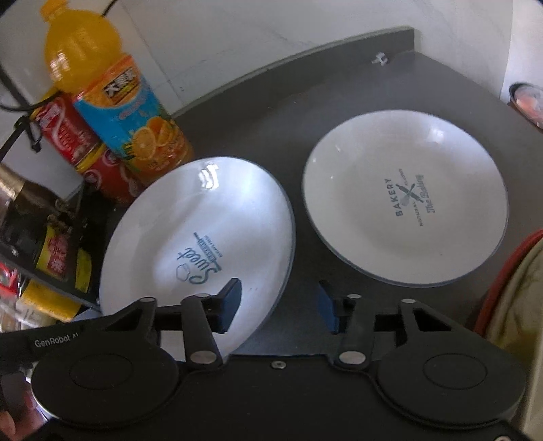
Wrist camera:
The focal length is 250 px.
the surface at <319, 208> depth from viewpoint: 18.5 centimeters.
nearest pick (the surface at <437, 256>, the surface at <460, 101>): The surface at <437, 256>.
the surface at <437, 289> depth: 15.2 centimeters.
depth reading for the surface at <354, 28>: 29.1 centimeters.
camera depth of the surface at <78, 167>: 23.0 centimeters.
